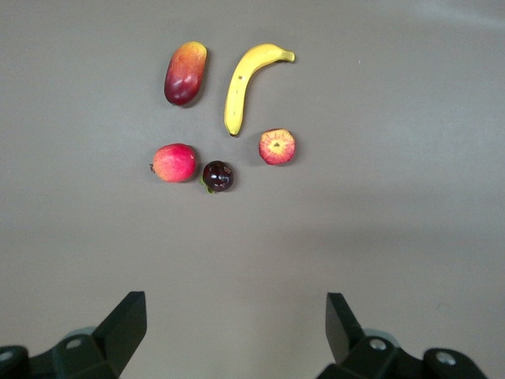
**Given that the banana at 262,55 won't move, must the smooth pinkish-red fruit at 174,161 go left or right to reach it?**
right

**Is the width of the apple at 278,145 larger than 50 mm? (Y/N)**
Y

**Which way in the image, up or down, should the robot move the banana at 262,55 to put it at the apple at 278,145?**
down

**With the smooth pinkish-red fruit at 174,161 as the reference, is the banana at 262,55 down or up on screen?**
up

